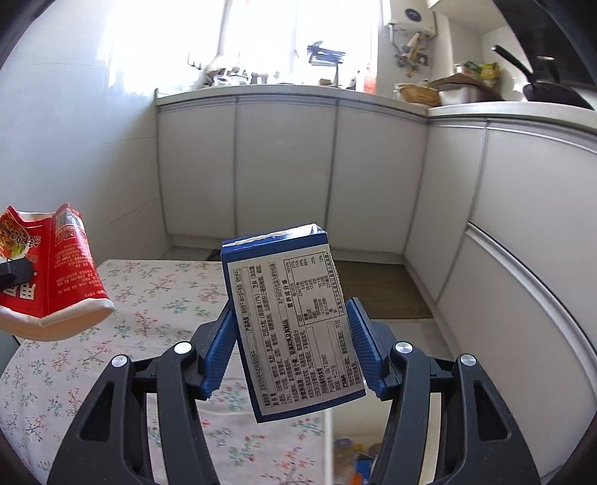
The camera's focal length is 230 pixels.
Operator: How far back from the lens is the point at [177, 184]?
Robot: 94.0 centimeters
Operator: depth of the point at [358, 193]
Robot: 91.4 centimeters
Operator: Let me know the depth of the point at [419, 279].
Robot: 89.0 centimeters
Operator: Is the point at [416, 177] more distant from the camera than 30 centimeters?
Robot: Yes
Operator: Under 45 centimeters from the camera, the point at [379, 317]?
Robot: No
